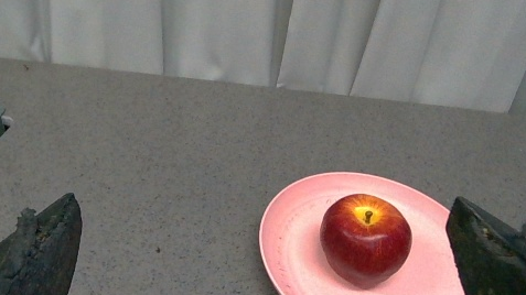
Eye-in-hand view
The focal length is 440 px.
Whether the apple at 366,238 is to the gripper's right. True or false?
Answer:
True.
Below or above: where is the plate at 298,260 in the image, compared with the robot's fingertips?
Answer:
In the image, the plate at 298,260 is below the robot's fingertips.
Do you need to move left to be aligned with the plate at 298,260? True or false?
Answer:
False.
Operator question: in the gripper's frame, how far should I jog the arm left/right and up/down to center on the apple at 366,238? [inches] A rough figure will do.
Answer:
The gripper should go 5in to the right and 8in down.
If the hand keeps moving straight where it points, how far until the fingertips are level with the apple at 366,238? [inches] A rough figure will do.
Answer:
Still 8in.
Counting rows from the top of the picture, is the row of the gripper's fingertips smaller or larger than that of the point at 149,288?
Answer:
The row number is smaller for the gripper's fingertips.
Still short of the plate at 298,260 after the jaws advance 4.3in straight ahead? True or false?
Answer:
True.
